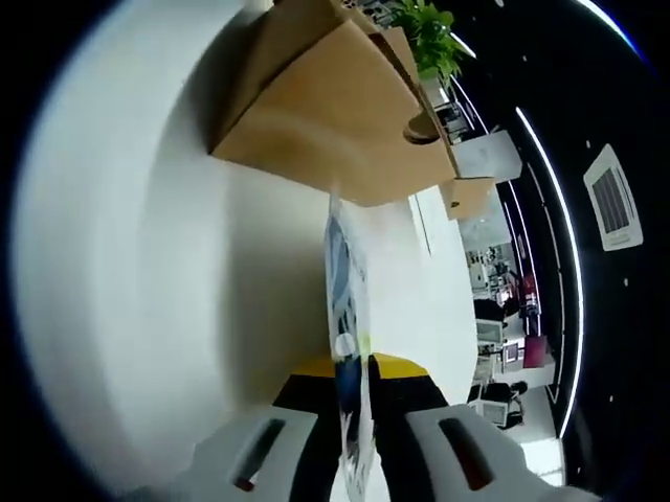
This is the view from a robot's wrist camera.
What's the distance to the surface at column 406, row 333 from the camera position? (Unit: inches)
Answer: 9.0 inches
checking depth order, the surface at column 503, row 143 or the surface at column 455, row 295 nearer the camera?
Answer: the surface at column 455, row 295
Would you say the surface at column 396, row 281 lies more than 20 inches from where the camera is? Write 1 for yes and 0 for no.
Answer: 0
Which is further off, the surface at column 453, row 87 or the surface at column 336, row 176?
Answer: the surface at column 453, row 87
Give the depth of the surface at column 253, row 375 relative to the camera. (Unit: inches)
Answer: 3.5 inches
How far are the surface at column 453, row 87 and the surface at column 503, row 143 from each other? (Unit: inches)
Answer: 78.1 inches
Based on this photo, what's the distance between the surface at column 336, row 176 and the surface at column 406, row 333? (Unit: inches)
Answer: 7.1 inches
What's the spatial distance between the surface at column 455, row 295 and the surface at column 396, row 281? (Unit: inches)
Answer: 13.4 inches
